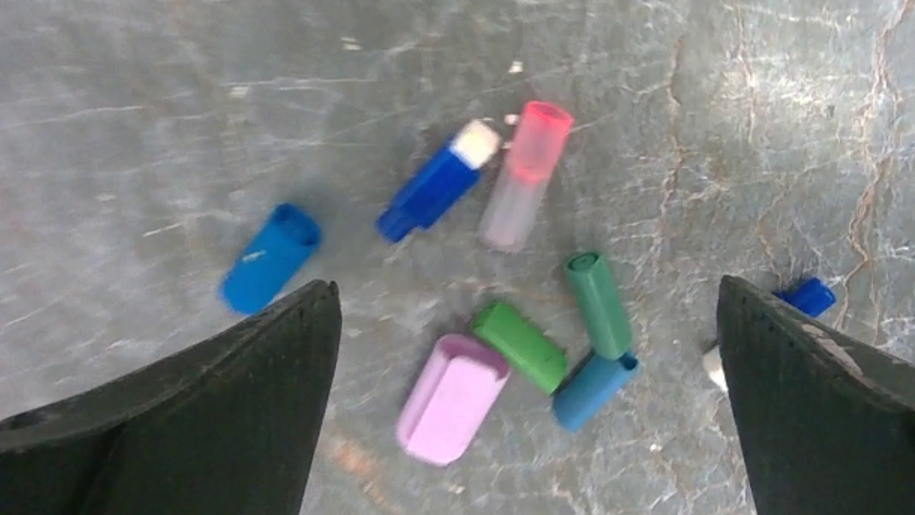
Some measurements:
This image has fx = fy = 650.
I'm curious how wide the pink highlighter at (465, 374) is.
0.9 inches

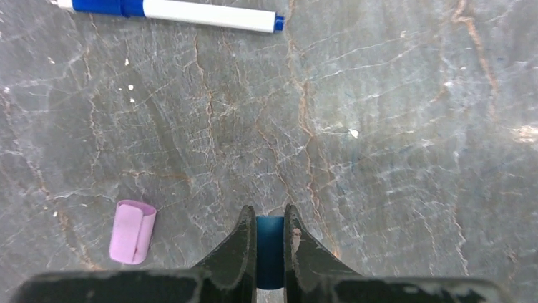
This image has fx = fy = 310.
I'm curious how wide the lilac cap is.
0.9 inches

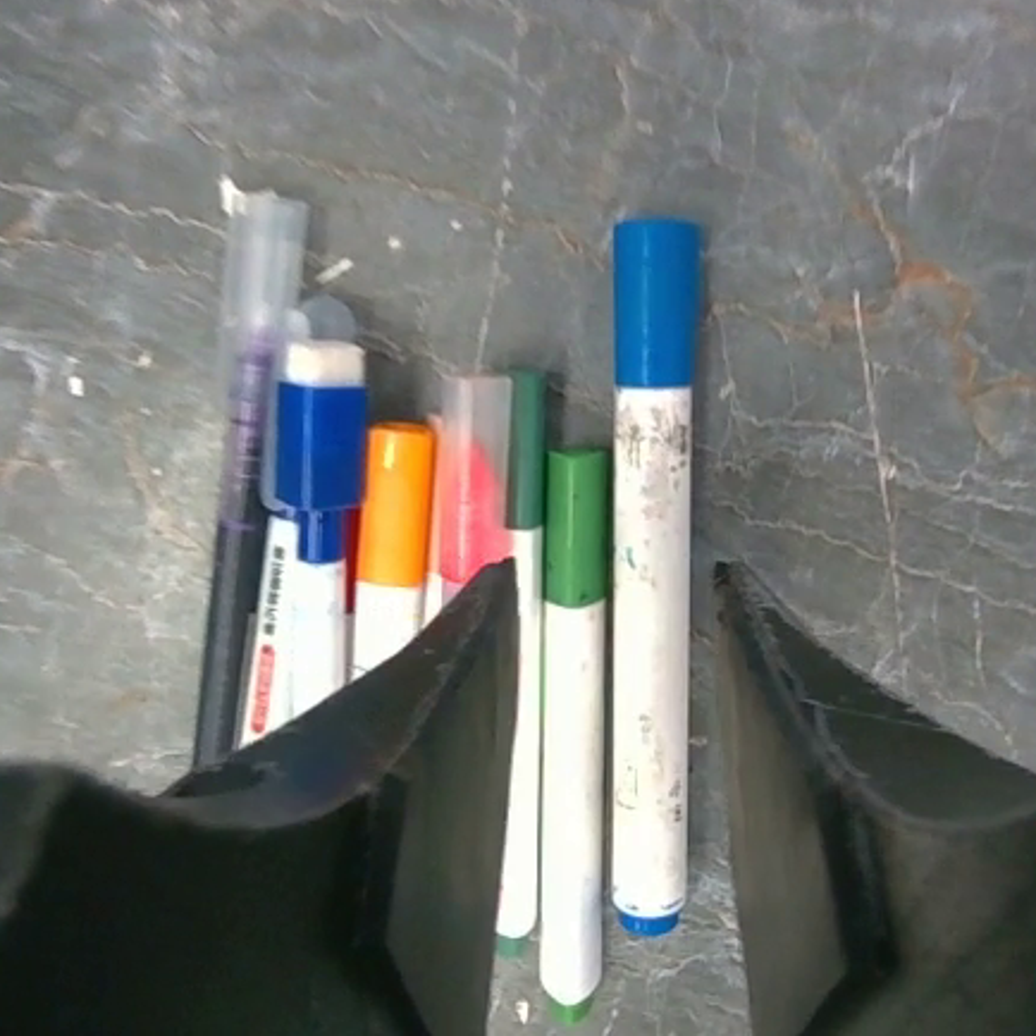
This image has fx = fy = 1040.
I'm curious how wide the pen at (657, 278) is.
0.6 inches

